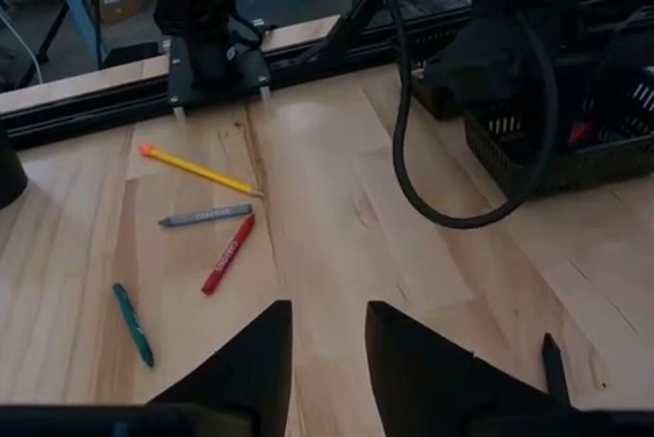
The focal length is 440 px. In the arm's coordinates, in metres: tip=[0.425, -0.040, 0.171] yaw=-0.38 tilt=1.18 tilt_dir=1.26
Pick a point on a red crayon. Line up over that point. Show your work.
Red crayon: pixel (226, 255)
Where the gripper would land: below the image
Offset right in the image: about -0.095 m
Offset up in the image: about 0.197 m
Image right, in the arm's axes = (cos(yaw), sin(yaw)) = (cos(-0.38), sin(-0.38)) = (0.929, -0.371)
Image up, in the arm's axes = (-sin(yaw), cos(yaw)) = (0.371, 0.929)
Move = offset right * image right + offset up * image up = -0.095 * (0.929, -0.371) + 0.197 * (0.371, 0.929) = (-0.015, 0.218) m
Goal = tip + move = (0.425, -0.040) + (-0.015, 0.218) = (0.410, 0.178) m
Distance to move = sqrt((-0.015)^2 + 0.218^2) = 0.219 m
Already lined up (within 0.02 m)? 0.219 >= 0.02, so no
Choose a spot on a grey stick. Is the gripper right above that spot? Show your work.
Grey stick: pixel (204, 215)
Where the gripper would land: below the image
Offset right in the image: about -0.120 m
Offset up in the image: about 0.250 m
Image right, in the arm's axes = (cos(yaw), sin(yaw)) = (cos(-0.38), sin(-0.38)) = (0.929, -0.371)
Image up, in the arm's axes = (-sin(yaw), cos(yaw)) = (0.371, 0.929)
Move = offset right * image right + offset up * image up = -0.120 * (0.929, -0.371) + 0.250 * (0.371, 0.929) = (-0.019, 0.277) m
Goal = tip + move = (0.425, -0.040) + (-0.019, 0.277) = (0.406, 0.237) m
Distance to move = sqrt((-0.019)^2 + 0.277^2) = 0.278 m
Lined up (within 0.02 m)? 0.278 >= 0.02, so no
